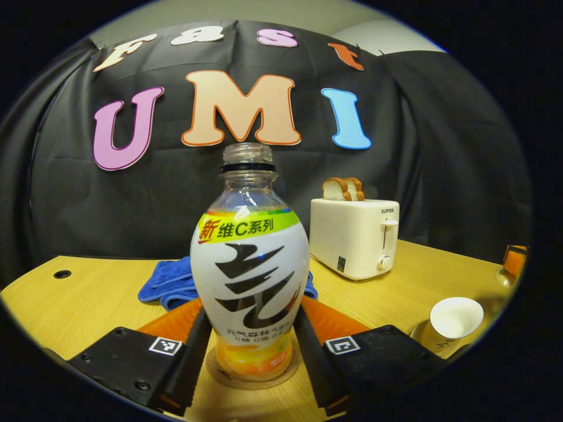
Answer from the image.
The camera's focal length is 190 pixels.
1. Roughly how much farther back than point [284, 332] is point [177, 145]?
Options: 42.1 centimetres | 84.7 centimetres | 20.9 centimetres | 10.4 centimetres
42.1 centimetres
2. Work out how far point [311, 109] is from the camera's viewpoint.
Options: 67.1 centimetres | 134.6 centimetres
67.1 centimetres
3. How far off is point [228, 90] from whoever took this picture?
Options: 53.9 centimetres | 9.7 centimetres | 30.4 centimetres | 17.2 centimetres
53.9 centimetres
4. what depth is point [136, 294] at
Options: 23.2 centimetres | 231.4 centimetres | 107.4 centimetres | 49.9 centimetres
23.2 centimetres
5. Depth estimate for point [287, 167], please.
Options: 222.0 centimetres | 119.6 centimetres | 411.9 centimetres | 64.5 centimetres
64.5 centimetres
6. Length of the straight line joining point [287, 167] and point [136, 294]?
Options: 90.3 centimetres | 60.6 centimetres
60.6 centimetres
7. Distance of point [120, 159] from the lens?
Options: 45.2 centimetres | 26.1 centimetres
45.2 centimetres
